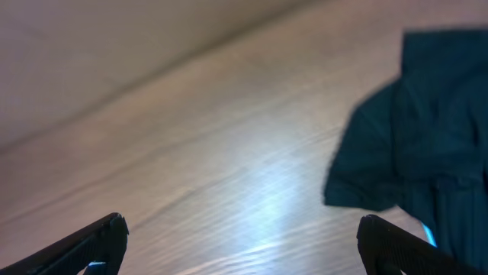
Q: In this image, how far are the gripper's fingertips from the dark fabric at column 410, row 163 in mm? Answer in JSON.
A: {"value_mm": 361}
